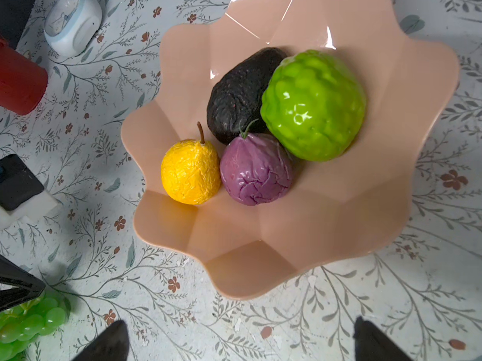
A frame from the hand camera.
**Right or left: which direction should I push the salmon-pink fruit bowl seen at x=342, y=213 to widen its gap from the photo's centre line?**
Right.

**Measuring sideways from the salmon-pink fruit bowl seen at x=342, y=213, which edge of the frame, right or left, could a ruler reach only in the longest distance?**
Left.

